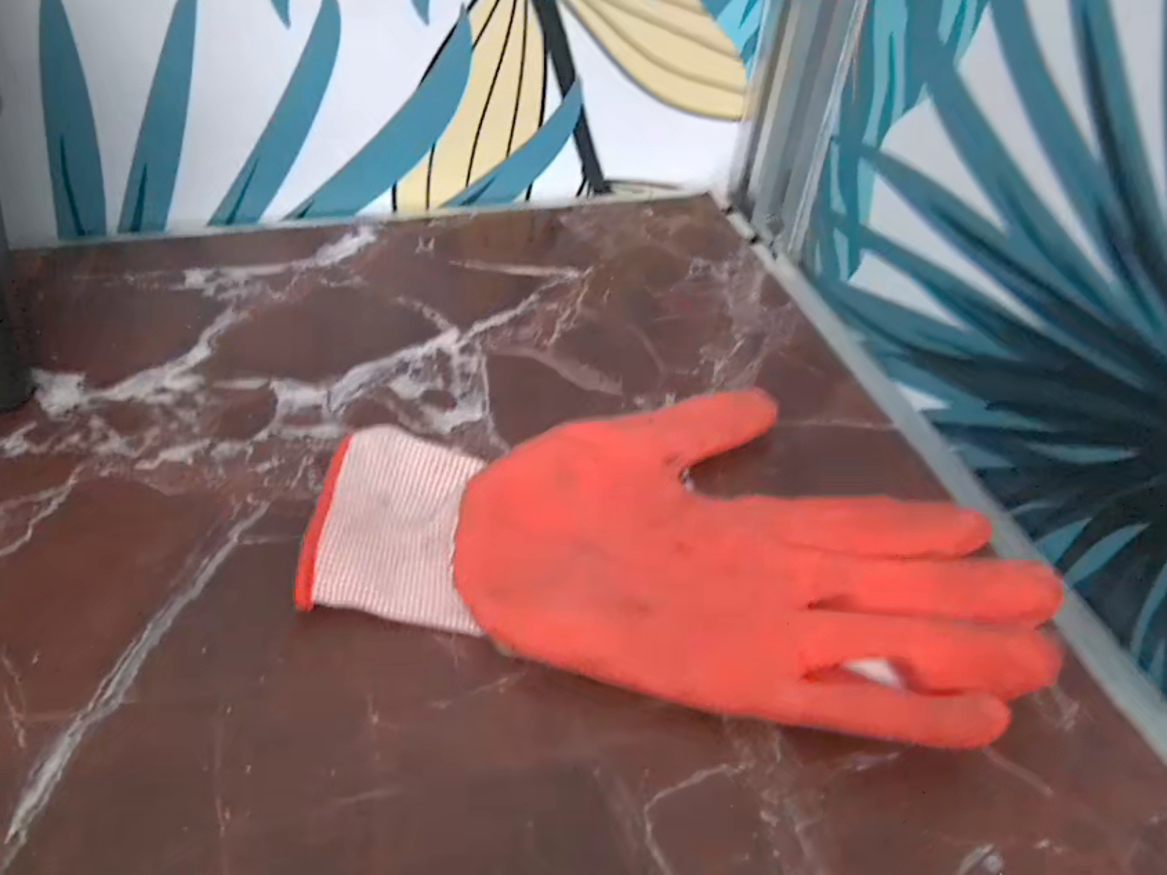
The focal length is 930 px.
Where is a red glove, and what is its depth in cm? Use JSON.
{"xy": [695, 563], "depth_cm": 29.2}
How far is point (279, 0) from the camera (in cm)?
41.5
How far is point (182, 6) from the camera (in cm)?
40.4
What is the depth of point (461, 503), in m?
0.305
